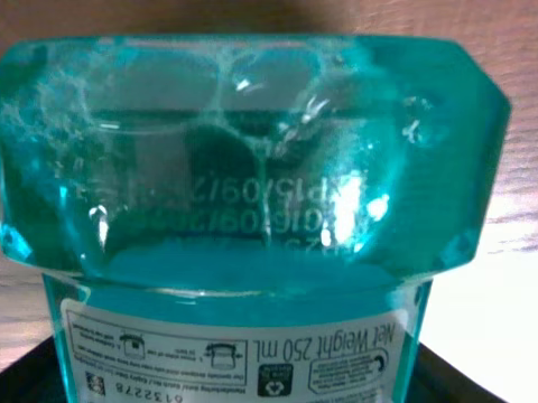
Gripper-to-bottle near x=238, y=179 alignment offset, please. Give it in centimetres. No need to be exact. Right by 0 centimeters / up by 5 centimeters.
